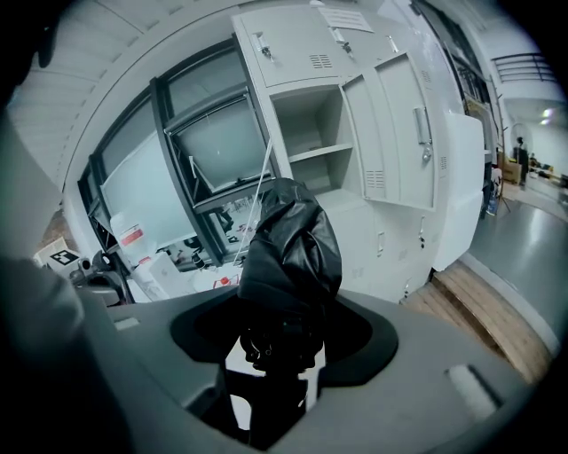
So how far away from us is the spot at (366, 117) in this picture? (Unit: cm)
32
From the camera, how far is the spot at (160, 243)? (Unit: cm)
137
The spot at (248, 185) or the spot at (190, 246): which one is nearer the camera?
spot at (248, 185)
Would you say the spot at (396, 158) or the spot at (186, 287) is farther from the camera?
spot at (186, 287)
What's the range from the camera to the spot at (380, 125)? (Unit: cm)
29
